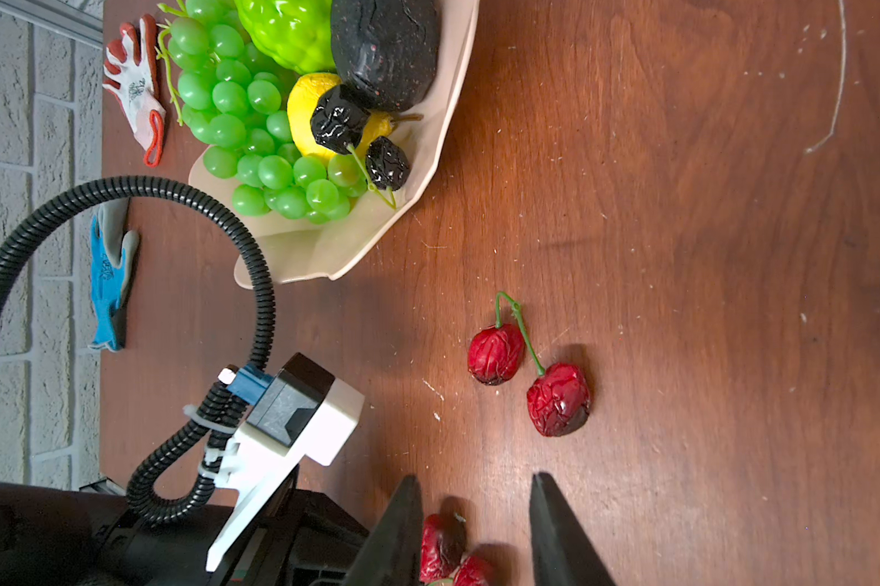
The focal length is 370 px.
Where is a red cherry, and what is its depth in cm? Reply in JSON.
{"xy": [558, 395], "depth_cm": 17.1}
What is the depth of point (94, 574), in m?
0.177
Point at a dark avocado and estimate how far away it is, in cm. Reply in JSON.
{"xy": [384, 11], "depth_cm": 18.3}
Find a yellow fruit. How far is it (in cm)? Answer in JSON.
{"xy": [314, 85], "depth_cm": 21.7}
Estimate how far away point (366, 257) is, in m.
0.268
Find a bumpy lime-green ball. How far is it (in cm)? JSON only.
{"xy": [288, 28], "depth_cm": 21.1}
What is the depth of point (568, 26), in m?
0.192
